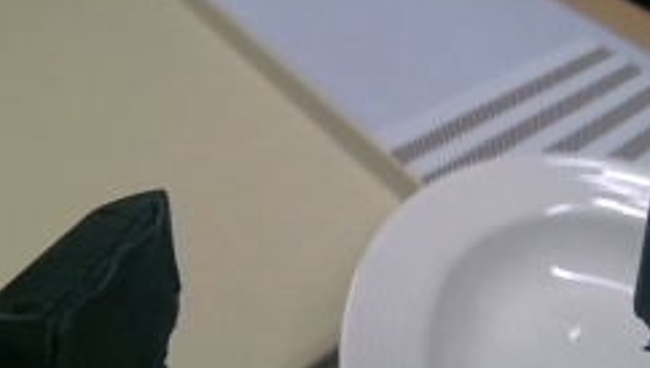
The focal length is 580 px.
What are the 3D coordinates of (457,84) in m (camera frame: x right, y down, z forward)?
(0.080, -0.060, 0.348)

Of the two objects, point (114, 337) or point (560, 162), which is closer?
point (114, 337)

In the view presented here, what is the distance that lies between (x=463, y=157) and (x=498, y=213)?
0.236ft

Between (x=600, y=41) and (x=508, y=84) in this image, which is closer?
(x=508, y=84)

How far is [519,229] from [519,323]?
38 millimetres

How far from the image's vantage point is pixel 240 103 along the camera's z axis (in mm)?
316

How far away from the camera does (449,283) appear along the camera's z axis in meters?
0.214

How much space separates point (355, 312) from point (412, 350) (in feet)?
0.073

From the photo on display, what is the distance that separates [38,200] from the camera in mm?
259

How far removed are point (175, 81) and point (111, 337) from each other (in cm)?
27.1

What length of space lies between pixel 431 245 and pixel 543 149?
128 mm

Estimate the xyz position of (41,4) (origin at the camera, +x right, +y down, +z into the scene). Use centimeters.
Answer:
(-17.7, -11.3, 37.2)

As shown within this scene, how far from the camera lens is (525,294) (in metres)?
0.231

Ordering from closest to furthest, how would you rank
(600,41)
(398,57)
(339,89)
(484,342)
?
(484,342)
(339,89)
(398,57)
(600,41)

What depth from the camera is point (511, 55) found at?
1.235ft

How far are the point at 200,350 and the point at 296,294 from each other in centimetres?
4.3

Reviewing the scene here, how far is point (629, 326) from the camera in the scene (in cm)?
22.6

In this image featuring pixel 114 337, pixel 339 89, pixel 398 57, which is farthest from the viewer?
pixel 398 57

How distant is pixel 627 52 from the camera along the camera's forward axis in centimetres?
38.9

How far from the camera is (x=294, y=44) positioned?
1.200 ft

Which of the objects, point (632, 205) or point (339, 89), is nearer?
point (632, 205)

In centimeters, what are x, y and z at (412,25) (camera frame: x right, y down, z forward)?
(6.0, -10.7, 39.3)

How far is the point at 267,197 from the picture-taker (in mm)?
269
